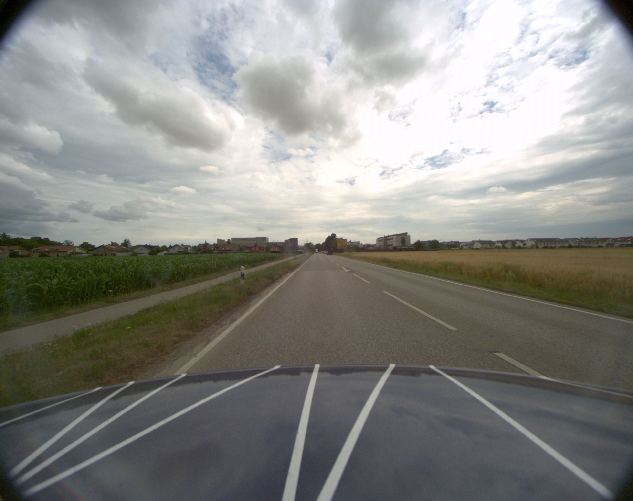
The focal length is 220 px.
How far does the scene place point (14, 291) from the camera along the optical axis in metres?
7.20

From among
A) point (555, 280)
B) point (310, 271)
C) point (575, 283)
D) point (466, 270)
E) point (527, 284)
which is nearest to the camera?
point (575, 283)

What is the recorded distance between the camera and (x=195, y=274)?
53.2 ft

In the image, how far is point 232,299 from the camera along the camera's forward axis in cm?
676

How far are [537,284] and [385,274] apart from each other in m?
7.52

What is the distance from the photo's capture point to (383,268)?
1995 cm

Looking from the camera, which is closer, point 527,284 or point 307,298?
point 307,298

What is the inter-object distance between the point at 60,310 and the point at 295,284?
8501 mm

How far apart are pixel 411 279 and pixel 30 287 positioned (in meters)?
15.9

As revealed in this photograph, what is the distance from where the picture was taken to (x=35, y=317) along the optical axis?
7.02 m

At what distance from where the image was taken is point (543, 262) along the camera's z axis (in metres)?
12.6

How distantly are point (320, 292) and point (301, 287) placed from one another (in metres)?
1.52

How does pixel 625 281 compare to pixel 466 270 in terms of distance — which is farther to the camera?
pixel 466 270

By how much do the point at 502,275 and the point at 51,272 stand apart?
19.5 metres

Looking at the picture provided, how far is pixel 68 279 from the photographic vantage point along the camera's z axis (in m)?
8.74

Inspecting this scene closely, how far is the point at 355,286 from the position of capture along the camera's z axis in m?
10.2

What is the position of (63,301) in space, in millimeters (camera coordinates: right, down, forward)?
(-8988, 1721, 7844)

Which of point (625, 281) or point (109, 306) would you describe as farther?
point (109, 306)

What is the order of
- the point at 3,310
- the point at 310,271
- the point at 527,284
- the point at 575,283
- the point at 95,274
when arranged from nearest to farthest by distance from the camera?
the point at 3,310
the point at 575,283
the point at 527,284
the point at 95,274
the point at 310,271

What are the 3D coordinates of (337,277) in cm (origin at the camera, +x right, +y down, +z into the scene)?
(119, 150, 1360)

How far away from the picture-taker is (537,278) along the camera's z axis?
8.52 metres

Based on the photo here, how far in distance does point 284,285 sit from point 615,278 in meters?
11.6

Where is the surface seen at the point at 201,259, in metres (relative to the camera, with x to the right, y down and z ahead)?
(-10.00, 0.59, 19.14)
